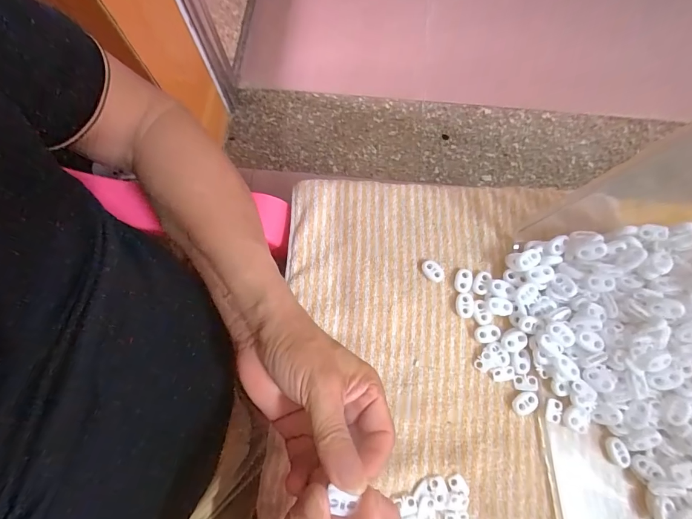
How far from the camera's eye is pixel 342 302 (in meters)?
0.328

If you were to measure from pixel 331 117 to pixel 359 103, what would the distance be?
84mm

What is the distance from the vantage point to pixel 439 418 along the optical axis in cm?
30.2

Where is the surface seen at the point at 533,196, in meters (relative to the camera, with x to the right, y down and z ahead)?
(0.187, -0.063, 0.360)

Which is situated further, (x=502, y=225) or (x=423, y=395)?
(x=502, y=225)

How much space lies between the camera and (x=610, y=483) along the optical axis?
11.18 inches

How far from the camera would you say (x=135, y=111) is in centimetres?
29.4

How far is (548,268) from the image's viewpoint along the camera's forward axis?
12.20 inches

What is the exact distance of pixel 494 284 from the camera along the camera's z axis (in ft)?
1.057

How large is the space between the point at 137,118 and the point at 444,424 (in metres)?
0.358

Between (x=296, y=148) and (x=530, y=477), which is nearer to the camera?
(x=530, y=477)

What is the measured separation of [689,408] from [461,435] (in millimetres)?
167

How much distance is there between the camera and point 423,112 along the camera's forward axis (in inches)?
38.25

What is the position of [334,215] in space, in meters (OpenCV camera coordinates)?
(-0.012, -0.043, 0.352)

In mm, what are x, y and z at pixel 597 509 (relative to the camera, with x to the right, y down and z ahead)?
(196, 194, 280)

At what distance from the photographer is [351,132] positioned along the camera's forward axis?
965mm

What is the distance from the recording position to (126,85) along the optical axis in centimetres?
29.4

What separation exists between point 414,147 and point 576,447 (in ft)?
2.648

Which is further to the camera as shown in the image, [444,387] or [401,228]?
[401,228]

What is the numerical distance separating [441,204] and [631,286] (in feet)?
0.559

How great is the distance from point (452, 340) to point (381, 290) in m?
0.076
